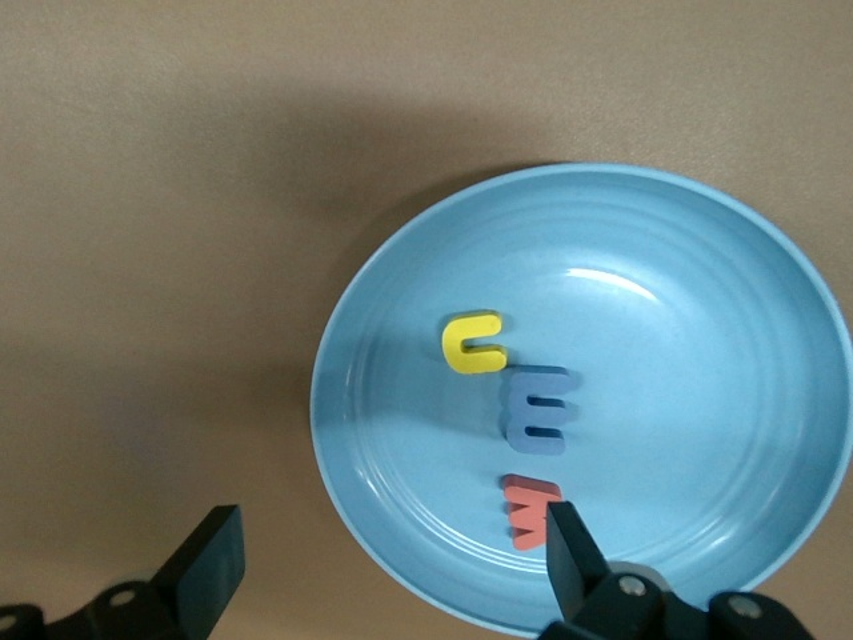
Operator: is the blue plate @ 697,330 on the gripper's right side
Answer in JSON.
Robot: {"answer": true}
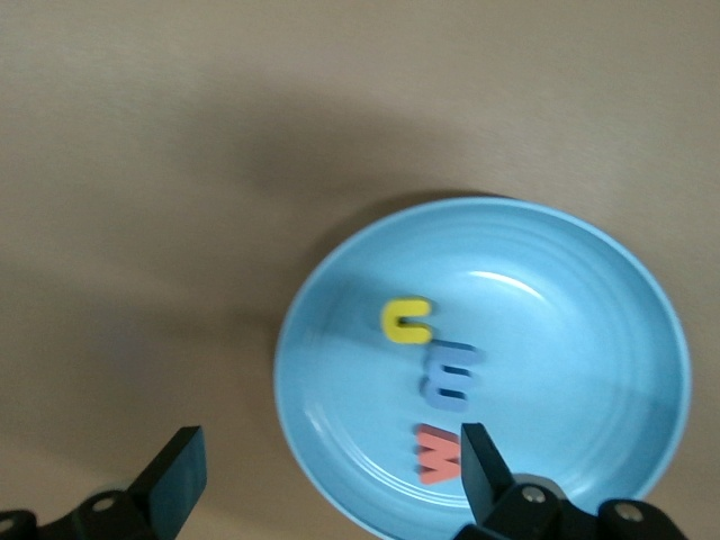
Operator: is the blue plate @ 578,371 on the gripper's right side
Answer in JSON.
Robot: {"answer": true}
